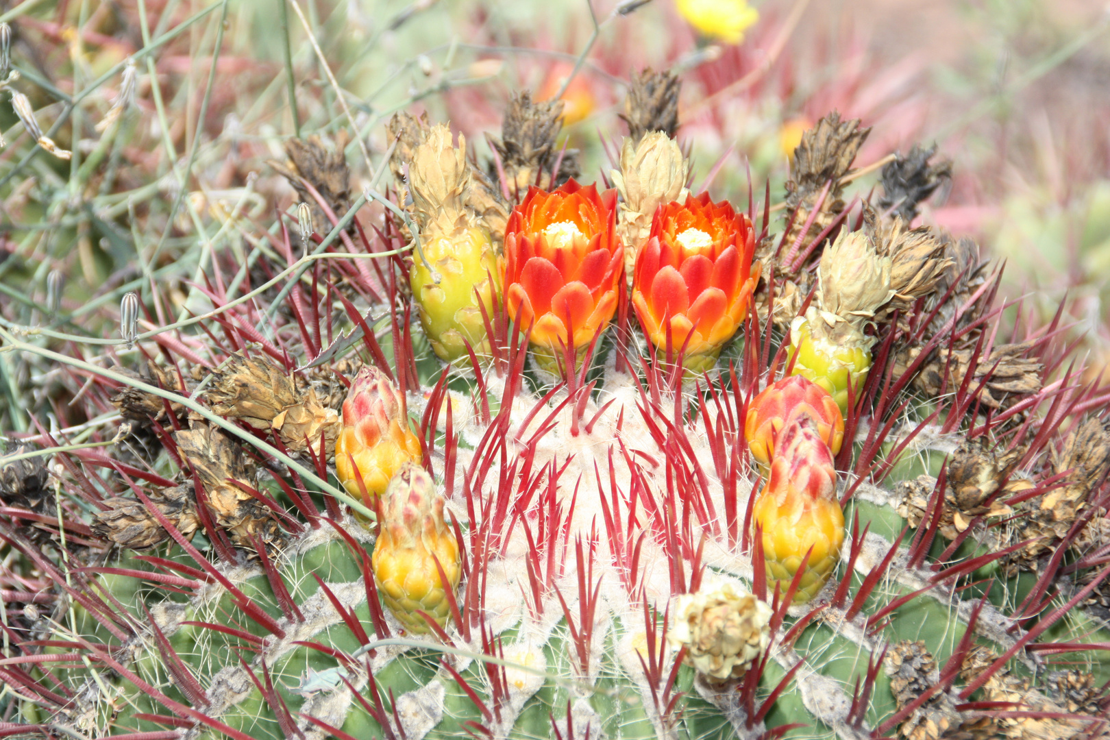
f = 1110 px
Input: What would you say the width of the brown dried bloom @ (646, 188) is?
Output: 2.1 cm
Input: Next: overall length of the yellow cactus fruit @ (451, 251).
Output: 6.4 cm
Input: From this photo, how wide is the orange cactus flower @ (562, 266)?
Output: 3.1 cm
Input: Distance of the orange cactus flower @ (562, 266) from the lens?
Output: 28.4 cm
